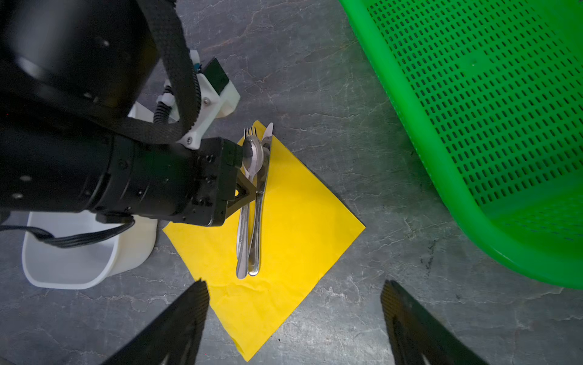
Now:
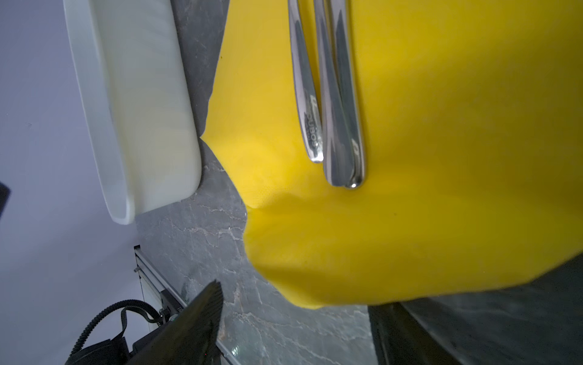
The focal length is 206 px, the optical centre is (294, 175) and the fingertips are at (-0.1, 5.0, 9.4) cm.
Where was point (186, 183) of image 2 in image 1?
[139, 259]
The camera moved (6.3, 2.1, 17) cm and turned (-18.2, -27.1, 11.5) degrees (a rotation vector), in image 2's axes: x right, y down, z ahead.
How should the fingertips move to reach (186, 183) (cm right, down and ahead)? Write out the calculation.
Match in image 1: (139, 259)
Lens distortion: small
With the camera's turn undone = (139, 259) rotated by (18.2, 27.1, -11.5) degrees = (273, 194)
Parallax in x = 273 − 186 = 87 px
Pixels from centre = 273 − 294 = -21 px
Depth = (focal length × move right − pixels from centre × move ahead) / parallax = (206 × 6.3 − (-21) × 17) / 87 = (1297.8 − (-357)) / 87 = 1654.8 / 87 = 19.0 cm
Right of the camera = (x − centre x) × depth / focal length = (186 − 294) × 19.0 / 206 = -10.0 cm
Down from the camera = (y − centre y) × depth / focal length = (183 − 175) × 19.0 / 206 = 0.7 cm
From the fingertips = (right, down, depth) − fingertips = (-10.0, 0.7, 19.0) − (-0.1, 5.0, 9.4) = (-9.9, -4.3, 9.6) cm
Between the fingers? no
